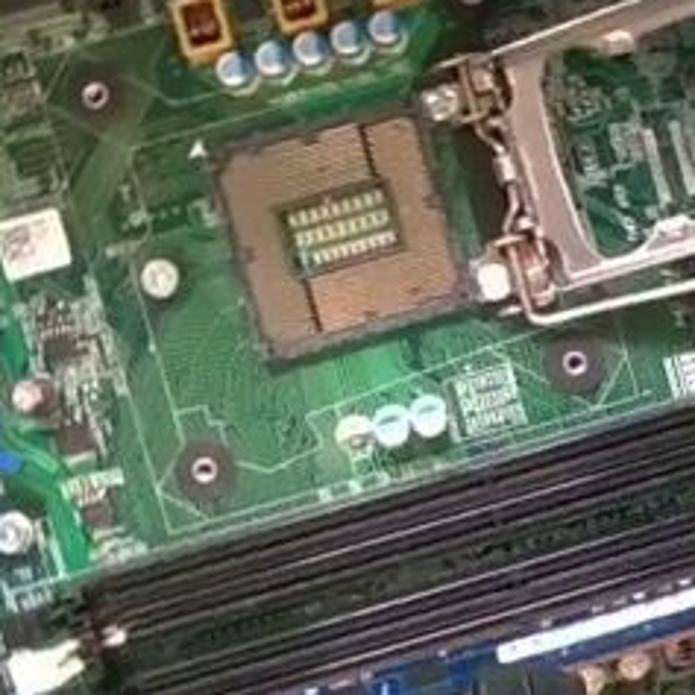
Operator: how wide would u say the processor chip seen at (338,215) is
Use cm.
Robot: 4.0
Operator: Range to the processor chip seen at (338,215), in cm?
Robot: 22.3
